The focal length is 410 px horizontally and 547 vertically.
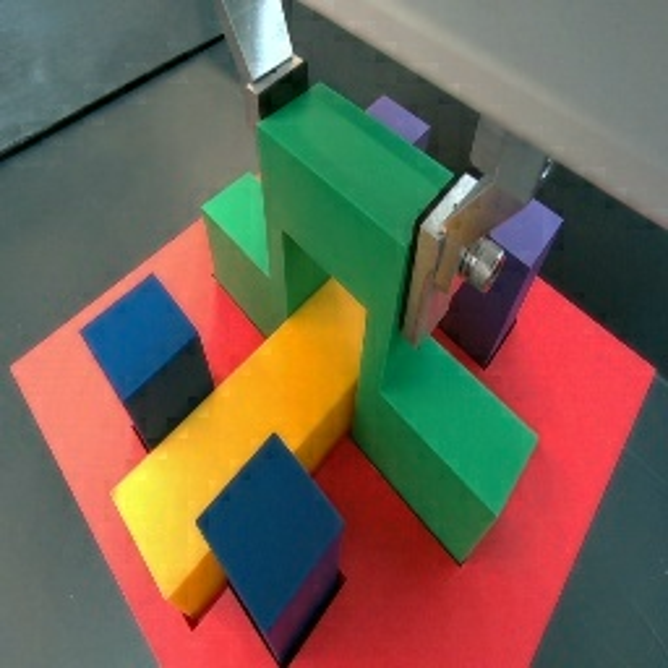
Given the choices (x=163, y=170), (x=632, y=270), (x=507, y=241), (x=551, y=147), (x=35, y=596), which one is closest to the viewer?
(x=551, y=147)

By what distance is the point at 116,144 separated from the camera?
0.357 meters

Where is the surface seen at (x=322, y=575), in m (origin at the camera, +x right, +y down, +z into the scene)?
(-0.001, 0.057, 0.126)

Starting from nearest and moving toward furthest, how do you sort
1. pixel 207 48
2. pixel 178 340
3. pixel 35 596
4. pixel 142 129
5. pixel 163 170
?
pixel 178 340, pixel 35 596, pixel 163 170, pixel 142 129, pixel 207 48

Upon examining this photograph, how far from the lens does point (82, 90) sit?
1.212 feet

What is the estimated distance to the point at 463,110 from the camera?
0.302 metres

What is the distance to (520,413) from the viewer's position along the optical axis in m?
0.192

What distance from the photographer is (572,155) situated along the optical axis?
0.210 feet

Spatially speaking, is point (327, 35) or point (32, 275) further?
point (327, 35)

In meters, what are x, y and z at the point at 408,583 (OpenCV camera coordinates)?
(0.032, 0.073, 0.158)

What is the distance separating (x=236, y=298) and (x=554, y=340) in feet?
0.546

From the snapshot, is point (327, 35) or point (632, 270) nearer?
point (632, 270)

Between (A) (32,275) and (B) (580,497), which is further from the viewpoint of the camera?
(A) (32,275)

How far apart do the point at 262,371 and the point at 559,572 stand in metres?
0.134

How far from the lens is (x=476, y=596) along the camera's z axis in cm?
15.6

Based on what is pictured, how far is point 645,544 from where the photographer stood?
0.220m

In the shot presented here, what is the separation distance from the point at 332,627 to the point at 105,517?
0.319 ft

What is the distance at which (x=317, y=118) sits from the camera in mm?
131

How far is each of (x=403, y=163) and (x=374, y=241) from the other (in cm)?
2.3

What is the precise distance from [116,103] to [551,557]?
434 millimetres

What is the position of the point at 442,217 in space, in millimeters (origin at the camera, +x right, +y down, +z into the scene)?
(29, -22, 103)

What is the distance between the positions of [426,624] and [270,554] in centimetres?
7.7

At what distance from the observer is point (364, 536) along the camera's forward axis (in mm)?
165
